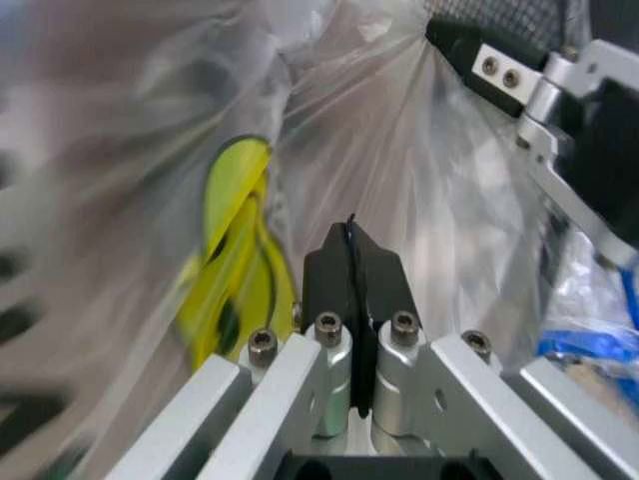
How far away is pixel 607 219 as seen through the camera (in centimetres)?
9.7

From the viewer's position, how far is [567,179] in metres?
0.108

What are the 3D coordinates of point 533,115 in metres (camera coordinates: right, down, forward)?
(0.081, -0.035, 0.122)

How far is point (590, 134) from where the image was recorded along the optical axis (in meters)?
0.104

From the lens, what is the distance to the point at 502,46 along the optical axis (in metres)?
0.136

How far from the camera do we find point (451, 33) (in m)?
0.152

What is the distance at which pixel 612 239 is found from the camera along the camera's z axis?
0.095m

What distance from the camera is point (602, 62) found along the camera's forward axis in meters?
0.104

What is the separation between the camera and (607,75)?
0.102 metres

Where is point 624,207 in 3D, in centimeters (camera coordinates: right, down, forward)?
(8.8, -0.7, 9.4)

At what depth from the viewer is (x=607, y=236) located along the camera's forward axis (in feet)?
0.317

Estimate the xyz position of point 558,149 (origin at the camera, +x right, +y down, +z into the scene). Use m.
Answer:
(0.083, -0.023, 0.112)
